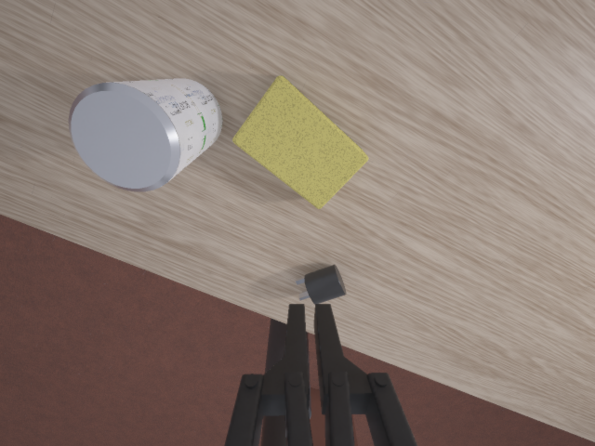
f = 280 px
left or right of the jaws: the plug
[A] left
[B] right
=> [B] right
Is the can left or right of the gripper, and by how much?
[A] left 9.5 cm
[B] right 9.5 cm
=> [A] left 9.5 cm
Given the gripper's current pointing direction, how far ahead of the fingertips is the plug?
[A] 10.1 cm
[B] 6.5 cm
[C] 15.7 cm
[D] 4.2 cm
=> [C] 15.7 cm
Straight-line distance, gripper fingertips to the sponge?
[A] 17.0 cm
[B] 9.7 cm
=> [A] 17.0 cm
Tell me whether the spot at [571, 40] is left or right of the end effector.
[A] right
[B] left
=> [A] right
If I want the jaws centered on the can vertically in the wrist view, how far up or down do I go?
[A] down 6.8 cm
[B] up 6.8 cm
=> [B] up 6.8 cm
